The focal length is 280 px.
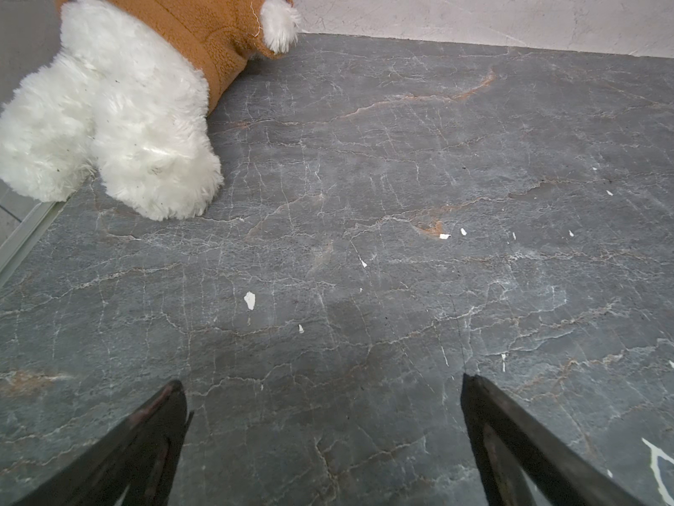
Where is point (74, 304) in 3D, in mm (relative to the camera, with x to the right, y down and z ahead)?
(-147, 27, 153)

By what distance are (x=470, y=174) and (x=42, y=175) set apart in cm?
29.4

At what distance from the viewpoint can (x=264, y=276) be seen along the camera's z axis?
0.17 meters

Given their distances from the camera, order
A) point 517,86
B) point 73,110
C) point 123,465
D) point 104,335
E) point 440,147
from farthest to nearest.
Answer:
point 517,86, point 440,147, point 73,110, point 104,335, point 123,465

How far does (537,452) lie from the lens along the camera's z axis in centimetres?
6.5

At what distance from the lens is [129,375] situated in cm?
13.7

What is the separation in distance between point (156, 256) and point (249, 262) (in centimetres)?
5.8

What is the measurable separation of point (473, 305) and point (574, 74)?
0.30 m

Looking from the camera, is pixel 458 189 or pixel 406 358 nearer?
pixel 406 358

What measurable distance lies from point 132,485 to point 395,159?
217 mm

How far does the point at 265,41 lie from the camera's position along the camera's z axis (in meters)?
0.20

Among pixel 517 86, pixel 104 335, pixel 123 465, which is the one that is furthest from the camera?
pixel 517 86

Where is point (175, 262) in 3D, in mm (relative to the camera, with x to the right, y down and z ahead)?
(-98, 5, 168)

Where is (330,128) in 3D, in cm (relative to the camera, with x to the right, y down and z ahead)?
(-0.6, -10.0, 23.7)

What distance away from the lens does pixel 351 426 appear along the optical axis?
0.430ft

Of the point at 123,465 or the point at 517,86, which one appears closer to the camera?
the point at 123,465

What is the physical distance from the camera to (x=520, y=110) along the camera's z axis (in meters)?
0.26

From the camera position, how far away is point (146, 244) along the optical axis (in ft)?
0.57

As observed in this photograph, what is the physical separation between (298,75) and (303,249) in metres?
0.20

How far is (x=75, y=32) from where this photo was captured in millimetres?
164

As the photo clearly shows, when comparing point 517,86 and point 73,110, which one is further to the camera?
point 517,86

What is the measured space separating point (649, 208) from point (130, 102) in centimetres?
34.8

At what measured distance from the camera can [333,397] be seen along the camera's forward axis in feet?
0.45
